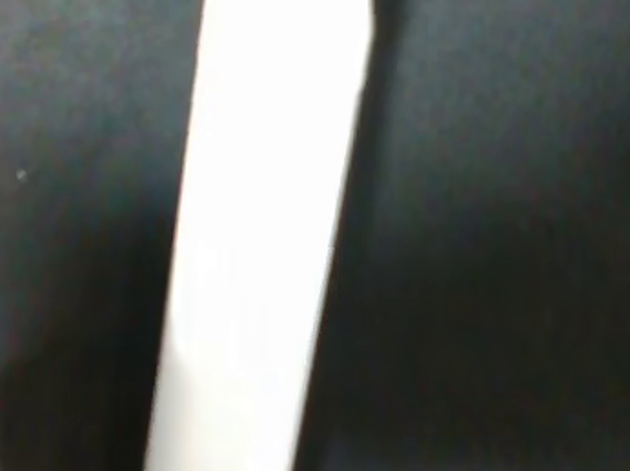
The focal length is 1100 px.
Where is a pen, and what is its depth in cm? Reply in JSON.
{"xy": [275, 200], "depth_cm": 11.2}
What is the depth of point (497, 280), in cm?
12.4
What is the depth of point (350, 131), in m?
0.112
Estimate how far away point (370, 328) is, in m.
0.125
